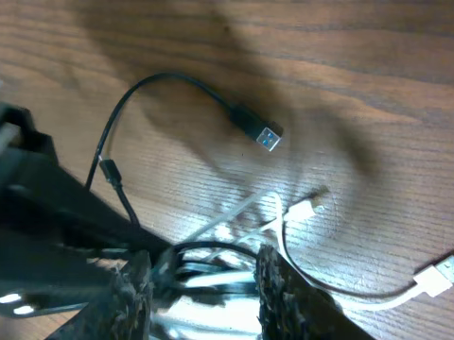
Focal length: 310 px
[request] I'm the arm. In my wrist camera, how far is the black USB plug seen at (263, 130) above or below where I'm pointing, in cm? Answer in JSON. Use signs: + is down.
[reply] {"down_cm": -0.6}
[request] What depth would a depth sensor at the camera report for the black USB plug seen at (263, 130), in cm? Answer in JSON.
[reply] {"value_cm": 21.4}
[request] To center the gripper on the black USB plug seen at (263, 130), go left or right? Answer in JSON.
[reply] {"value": "right"}
